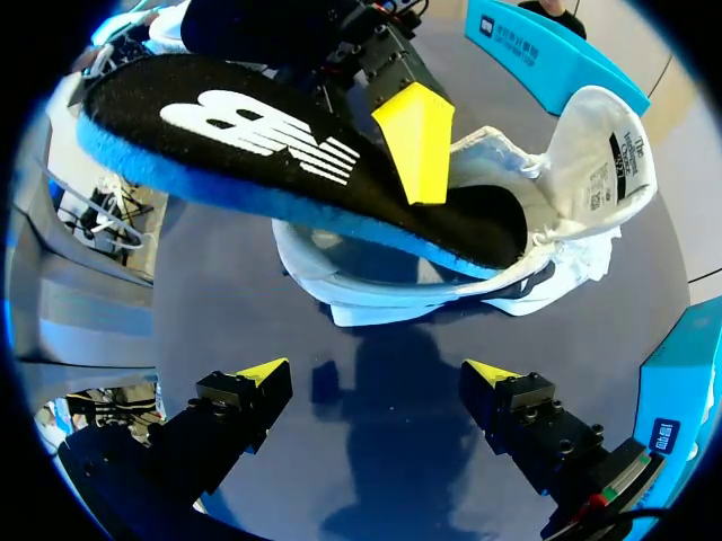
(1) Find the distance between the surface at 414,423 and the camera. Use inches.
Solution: 6.7 in
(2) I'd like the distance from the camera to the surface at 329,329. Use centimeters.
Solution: 19.5 cm
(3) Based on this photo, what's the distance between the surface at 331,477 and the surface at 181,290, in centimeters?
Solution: 26.9 cm
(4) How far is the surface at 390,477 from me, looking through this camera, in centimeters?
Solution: 15.9 cm
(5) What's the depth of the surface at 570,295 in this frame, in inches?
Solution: 7.1 in
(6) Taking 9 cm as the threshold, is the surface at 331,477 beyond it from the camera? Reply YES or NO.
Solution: YES
